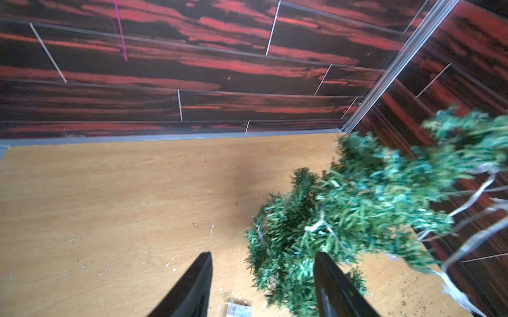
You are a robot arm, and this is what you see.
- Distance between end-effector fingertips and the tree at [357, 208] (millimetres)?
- Approximately 122 millimetres.
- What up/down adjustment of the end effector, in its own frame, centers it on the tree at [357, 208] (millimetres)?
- 29 millimetres down.
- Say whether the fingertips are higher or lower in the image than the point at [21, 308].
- Higher.
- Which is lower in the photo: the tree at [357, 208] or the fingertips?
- The fingertips.
